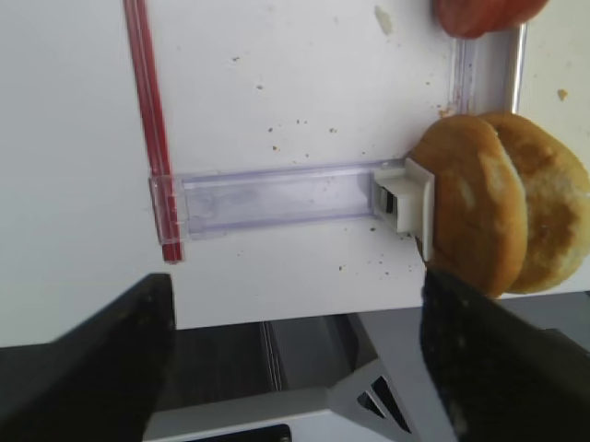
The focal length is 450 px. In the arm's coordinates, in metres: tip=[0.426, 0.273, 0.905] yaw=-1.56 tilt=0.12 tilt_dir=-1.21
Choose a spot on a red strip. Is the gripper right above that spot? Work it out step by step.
Red strip: at (160, 154)
Going straight down, the gripper lands at: (267, 170)
Offset right in the image ≈ -0.056 m
Offset up in the image ≈ 0.011 m
Image right, in the arm's axes = (cos(yaw), sin(yaw)) = (cos(-1.56), sin(-1.56)) = (0.011, -1.000)
Image up, in the arm's axes = (-sin(yaw), cos(yaw)) = (1.000, 0.011)
Move = offset right × image right + offset up × image up = -0.056 × (0.011, -1.000) + 0.011 × (1.000, 0.011) = (0.010, 0.056) m
Goal = tip + move = (0.426, 0.273) + (0.010, 0.056) = (0.436, 0.329) m
Distance to move = √(0.010² + 0.056²) = 0.057 m
Lined up (within 0.02 m)? 0.057 ≥ 0.02, so no
